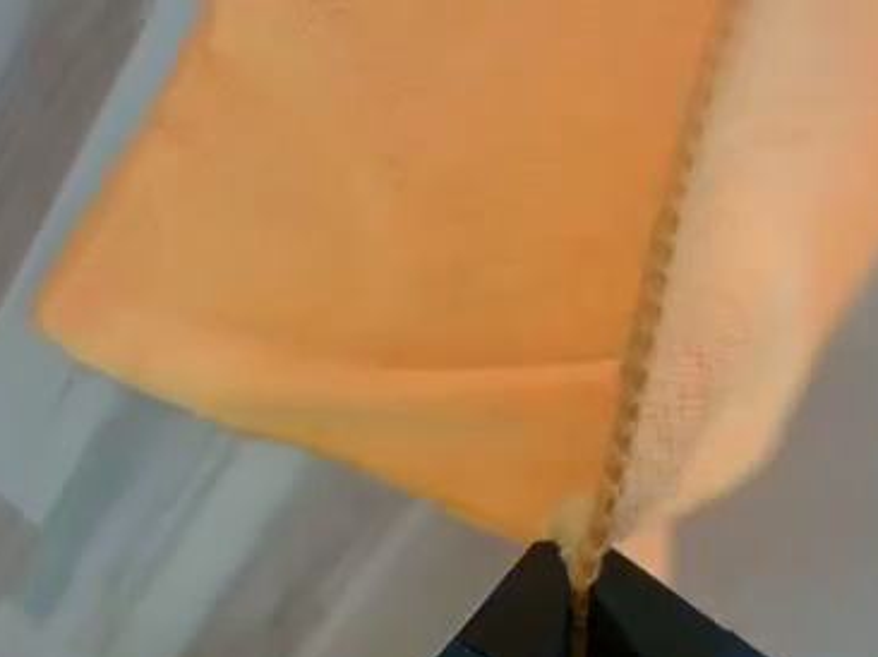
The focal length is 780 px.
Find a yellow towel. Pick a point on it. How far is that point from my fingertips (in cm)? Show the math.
Where the fingertips would meet: at (564, 576), depth: about 11.0 cm
Yellow towel: at (358, 267), depth: about 21.2 cm
Forward = object depth - fingertip depth = 21.2 - 11.0 = 10.2 cm
Right of the fingertips: about -4.6 cm
Down from the fingertips: about -6.6 cm
Straight-line distance = sqrt(forward^2 + right^2 + down^2) = sqrt(10.2^2 + (-4.6)^2 + (-6.6)^2) = 13.0 cm
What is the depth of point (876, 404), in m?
0.200
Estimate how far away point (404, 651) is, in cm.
23.4
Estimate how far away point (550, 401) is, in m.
0.209
